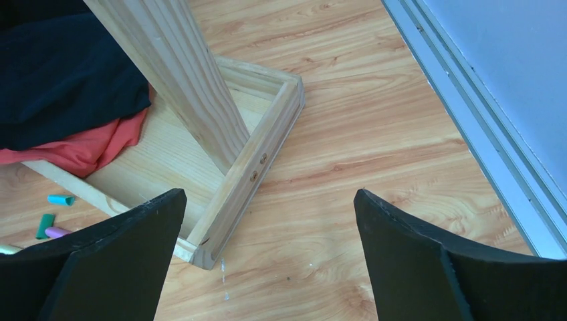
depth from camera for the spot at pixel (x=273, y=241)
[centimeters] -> 30.5 cm
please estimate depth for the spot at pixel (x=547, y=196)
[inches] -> 11.3 in
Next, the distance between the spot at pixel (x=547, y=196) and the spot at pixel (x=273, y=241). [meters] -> 0.281 m
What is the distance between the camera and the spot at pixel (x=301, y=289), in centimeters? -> 27.9 cm
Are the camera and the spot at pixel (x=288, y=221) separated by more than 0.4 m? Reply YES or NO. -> NO
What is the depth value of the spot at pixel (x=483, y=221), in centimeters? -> 28.0 cm
